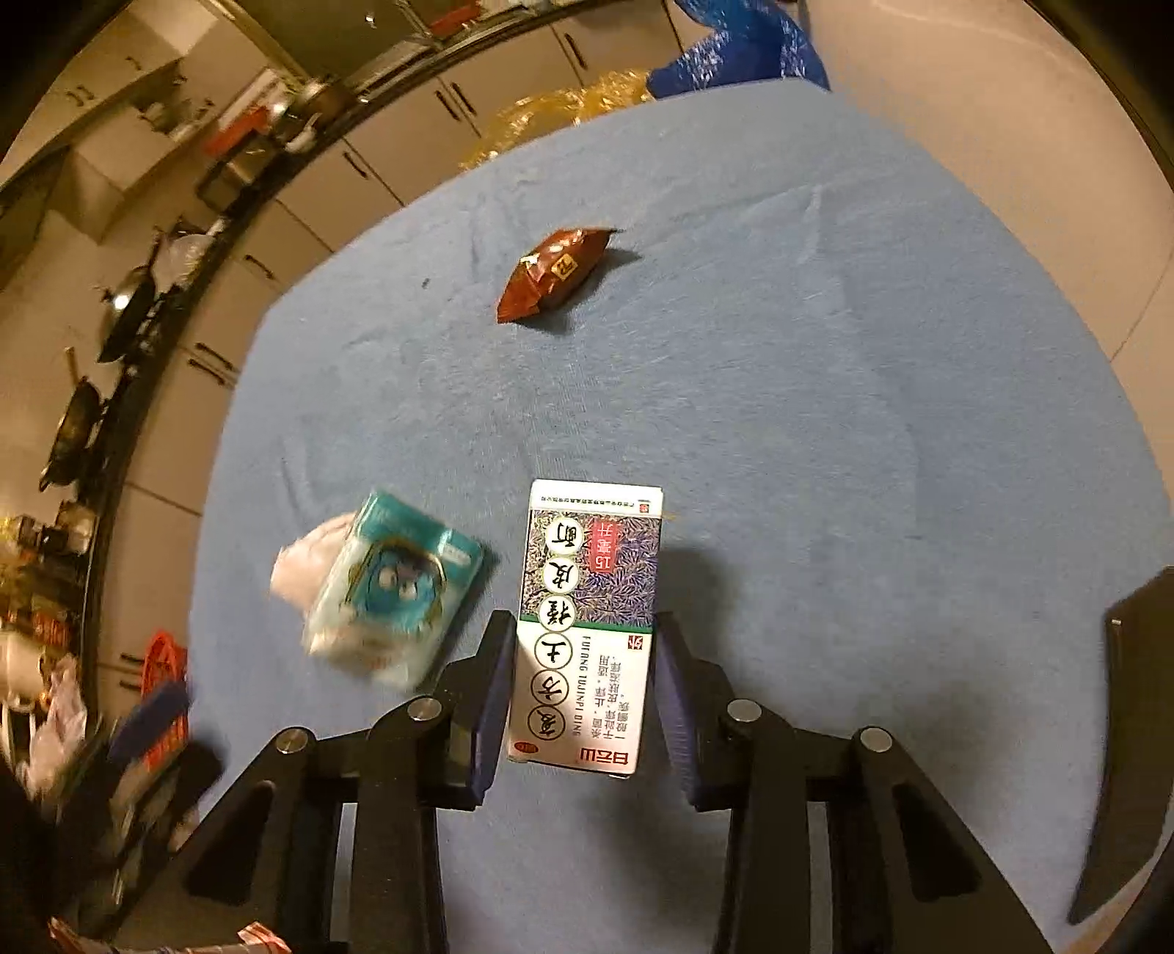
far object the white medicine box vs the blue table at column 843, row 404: The blue table
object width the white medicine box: 3.3 cm
